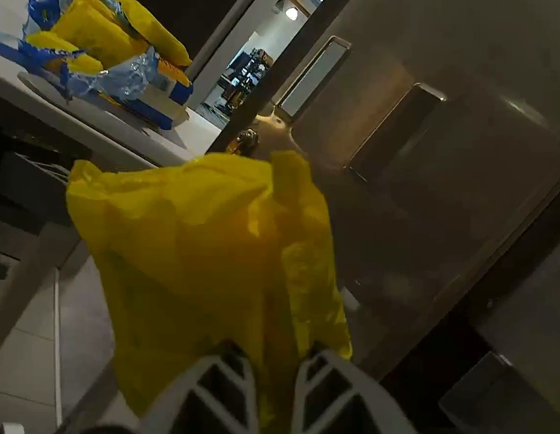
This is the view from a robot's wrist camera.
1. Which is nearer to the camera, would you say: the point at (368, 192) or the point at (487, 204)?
The point at (487, 204).
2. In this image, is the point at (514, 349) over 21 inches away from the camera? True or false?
False.
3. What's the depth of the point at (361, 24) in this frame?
17.1 inches.
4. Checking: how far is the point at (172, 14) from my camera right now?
64.4 inches.
